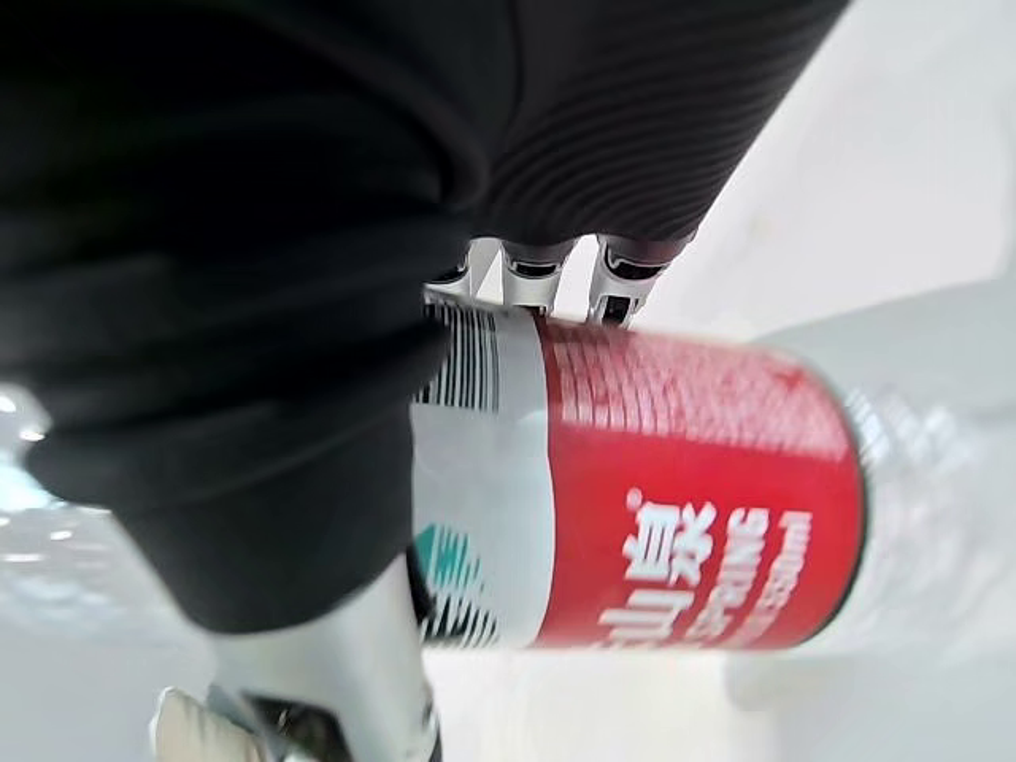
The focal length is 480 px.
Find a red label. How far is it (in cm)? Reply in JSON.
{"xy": [707, 472], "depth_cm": 9.4}
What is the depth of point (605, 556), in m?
0.087
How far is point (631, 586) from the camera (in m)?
0.089
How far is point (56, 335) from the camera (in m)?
0.043
